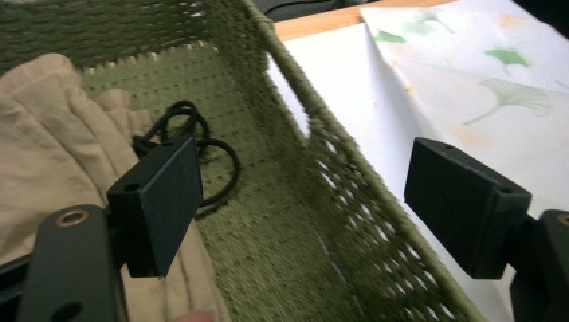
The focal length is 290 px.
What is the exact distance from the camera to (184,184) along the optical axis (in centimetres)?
9.2

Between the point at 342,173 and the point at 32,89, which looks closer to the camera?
the point at 342,173

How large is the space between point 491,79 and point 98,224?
0.451 m

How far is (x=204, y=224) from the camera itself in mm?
238

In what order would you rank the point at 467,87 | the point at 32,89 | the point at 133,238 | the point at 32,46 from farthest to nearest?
the point at 467,87 > the point at 32,46 > the point at 32,89 > the point at 133,238

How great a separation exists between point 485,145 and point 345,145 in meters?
0.248

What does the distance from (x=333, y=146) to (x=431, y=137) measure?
19.7 cm

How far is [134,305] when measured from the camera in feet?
0.592

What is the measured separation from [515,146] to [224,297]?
33.9cm

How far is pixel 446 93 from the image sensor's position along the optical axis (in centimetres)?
34.8

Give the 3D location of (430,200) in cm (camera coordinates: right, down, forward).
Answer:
(4.7, 1.3, 9.4)

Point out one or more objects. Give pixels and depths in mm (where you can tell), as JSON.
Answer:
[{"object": "beige cloth", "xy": [47, 133], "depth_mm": 197}, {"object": "white table", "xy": [375, 101], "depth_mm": 335}, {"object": "woven wall", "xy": [322, 168], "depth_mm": 188}, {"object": "coiled black cord", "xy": [201, 145]}]

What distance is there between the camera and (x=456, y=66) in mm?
376

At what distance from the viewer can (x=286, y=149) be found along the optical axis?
0.797 ft

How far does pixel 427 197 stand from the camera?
0.314ft

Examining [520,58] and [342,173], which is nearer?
[342,173]

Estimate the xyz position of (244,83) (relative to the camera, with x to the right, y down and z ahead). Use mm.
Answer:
(-39, -77, 290)

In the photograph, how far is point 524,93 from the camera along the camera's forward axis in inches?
14.48
